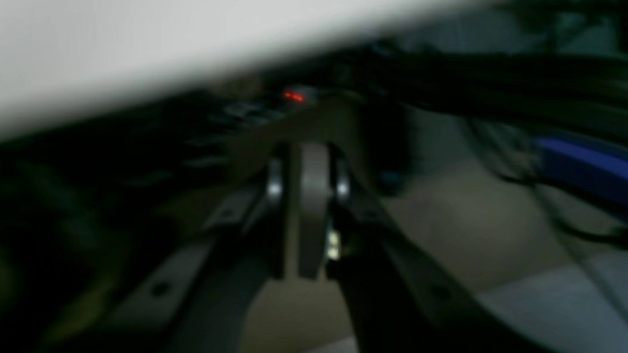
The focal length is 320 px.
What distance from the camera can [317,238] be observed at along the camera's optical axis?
96 millimetres

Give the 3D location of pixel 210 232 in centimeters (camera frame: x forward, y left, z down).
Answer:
(7.8, 2.6, 1.4)

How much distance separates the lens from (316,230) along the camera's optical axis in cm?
9.6

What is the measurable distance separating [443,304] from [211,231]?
0.176 ft

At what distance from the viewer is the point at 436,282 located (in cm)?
6.4

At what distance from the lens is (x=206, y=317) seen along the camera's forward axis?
0.214ft

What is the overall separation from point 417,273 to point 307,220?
1.50 inches

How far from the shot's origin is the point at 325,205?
0.311 ft

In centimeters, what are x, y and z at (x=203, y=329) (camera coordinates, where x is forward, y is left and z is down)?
(6.4, 2.3, 3.2)

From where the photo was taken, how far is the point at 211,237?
76 mm

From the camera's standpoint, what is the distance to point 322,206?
94 millimetres

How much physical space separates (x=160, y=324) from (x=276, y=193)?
4.8cm

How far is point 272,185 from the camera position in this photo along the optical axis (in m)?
0.095
